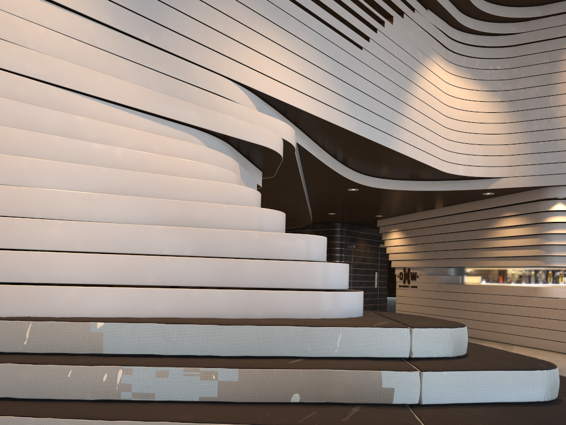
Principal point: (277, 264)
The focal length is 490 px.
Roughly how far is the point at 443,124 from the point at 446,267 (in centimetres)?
451

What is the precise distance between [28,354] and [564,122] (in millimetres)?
8207

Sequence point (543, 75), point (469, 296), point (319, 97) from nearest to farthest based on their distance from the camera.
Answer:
1. point (319, 97)
2. point (543, 75)
3. point (469, 296)

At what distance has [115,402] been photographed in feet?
7.42

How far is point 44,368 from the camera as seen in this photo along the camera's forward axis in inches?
88.0

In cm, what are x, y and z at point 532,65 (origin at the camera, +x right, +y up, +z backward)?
(413, 325, -791)

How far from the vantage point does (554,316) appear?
827 centimetres

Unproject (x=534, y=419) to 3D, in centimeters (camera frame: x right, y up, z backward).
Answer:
(115, -69, -217)

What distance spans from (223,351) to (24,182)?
1508 millimetres

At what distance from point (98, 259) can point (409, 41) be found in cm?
592

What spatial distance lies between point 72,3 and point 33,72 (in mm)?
597

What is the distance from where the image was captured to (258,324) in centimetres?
252

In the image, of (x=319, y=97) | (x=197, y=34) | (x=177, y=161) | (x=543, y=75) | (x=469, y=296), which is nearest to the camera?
(x=177, y=161)

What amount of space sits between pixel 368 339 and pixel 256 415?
2.51 ft

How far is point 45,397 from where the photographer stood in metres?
2.24

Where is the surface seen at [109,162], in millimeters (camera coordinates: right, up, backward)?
(-1090, 668, -3170)

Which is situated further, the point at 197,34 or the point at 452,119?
the point at 452,119

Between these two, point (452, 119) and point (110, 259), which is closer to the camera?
point (110, 259)

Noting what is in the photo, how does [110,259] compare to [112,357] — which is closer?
[112,357]

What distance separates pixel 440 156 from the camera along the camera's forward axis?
765cm

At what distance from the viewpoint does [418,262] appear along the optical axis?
37.8ft

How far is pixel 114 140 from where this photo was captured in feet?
10.9

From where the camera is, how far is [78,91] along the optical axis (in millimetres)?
3250
